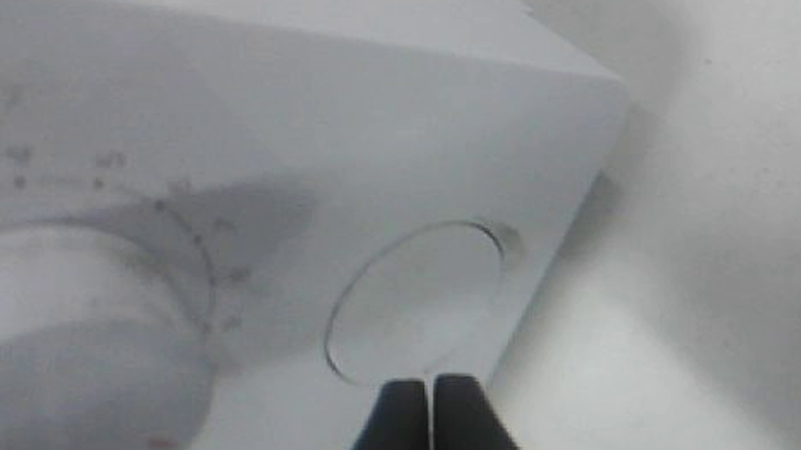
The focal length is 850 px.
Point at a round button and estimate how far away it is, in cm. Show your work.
Location: (415, 301)
Endpoints: (352, 382), (479, 221)
Span in pixels = √((479 - 352)² + (382 - 221)²) = 205 px
Real span ≈ 3.5 cm
Distance from the camera = focal length · real span / span in pixels = 850 · 3.5 / 205 = 14.5 cm
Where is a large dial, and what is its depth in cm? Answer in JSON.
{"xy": [35, 370], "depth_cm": 9.0}
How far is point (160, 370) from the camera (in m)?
0.10
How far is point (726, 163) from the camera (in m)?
0.15
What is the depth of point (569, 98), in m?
0.14
